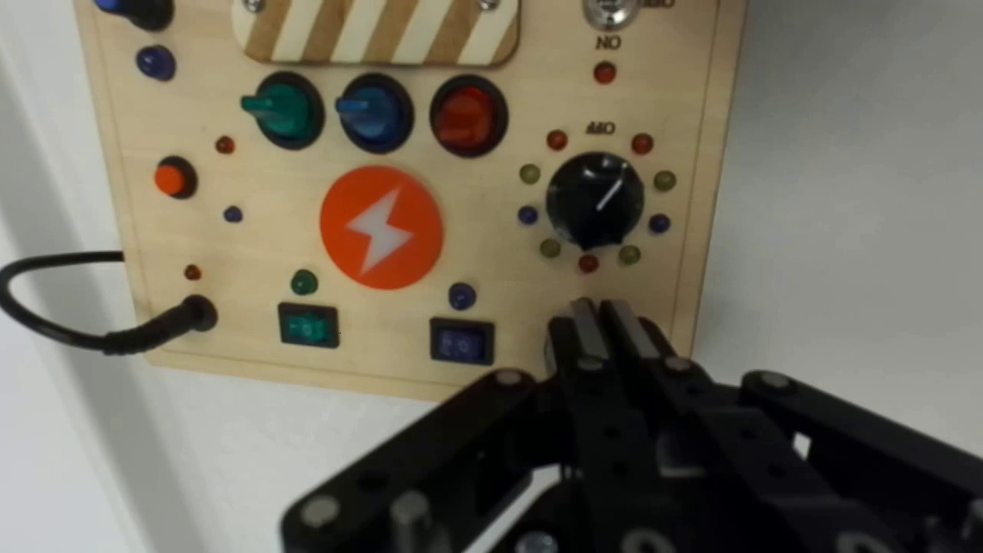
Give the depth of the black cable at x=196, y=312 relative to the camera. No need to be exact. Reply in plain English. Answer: The depth of the black cable at x=196, y=312 is 20 centimeters.
